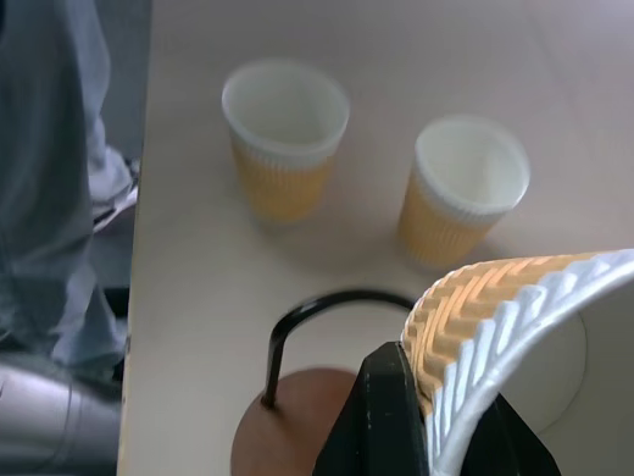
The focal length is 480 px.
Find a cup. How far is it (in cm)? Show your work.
Location: (285, 110)
Endpoints: (233, 151), (345, 125)
Size in the image = √((345 − 233)² + (151 − 125)²) = 115 px
Physical size ≈ 7.0 cm
Distance from the camera = focal length × physical size / size in the image = 480 × 7.0 / 115 = 29.2 cm
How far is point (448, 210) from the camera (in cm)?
30.0
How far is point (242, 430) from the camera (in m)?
0.274
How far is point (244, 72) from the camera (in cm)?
29.6
